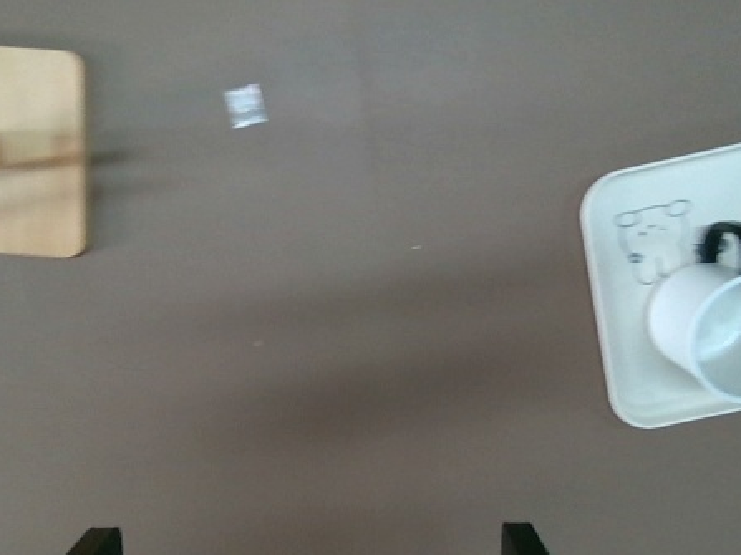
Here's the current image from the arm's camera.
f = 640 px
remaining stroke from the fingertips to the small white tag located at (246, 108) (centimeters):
36
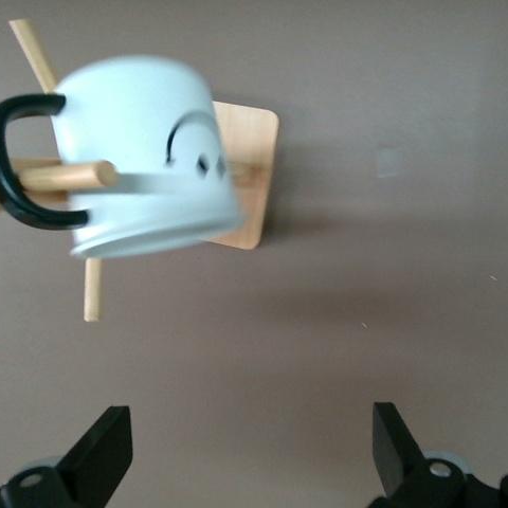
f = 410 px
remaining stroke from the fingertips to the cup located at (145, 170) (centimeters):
4
